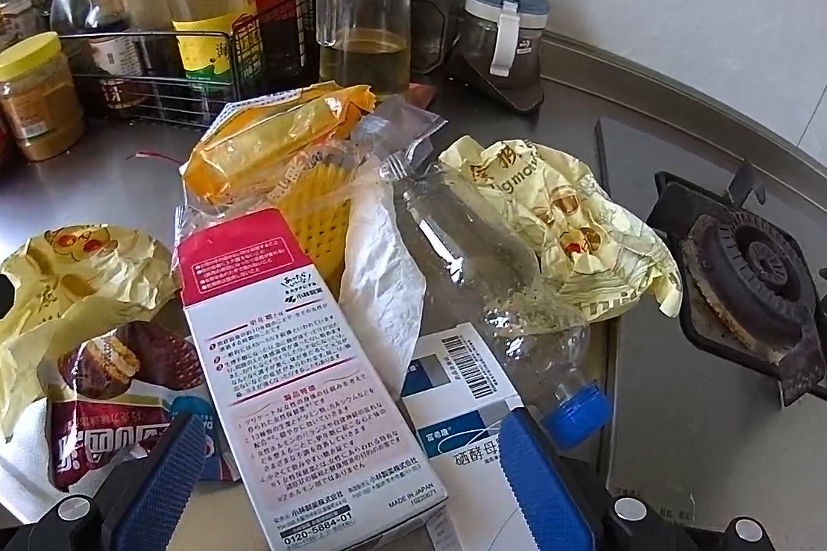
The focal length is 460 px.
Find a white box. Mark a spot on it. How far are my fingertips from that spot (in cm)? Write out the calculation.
Where the fingertips would meet: pixel (351, 425), depth ~ 12.9 cm
White box: pixel (338, 477), depth ~ 13.7 cm
Forward = object depth - fingertip depth = 13.7 - 12.9 = 0.8 cm
Right of the fingertips ~ -0.4 cm
Down from the fingertips ~ 2.0 cm
Straight-line distance = sqrt(forward**2 + right**2 + down**2) = sqrt(0.8**2 + (-0.4)**2 + 2.0**2) = 2.2 cm
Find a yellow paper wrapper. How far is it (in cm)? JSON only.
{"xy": [81, 282], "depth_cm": 21.7}
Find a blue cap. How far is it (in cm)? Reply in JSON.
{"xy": [574, 420], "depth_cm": 16.8}
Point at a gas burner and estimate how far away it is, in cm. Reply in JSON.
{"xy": [731, 248], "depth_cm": 24.6}
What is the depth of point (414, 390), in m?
0.173
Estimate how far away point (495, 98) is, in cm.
40.0
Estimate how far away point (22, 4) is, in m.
0.320
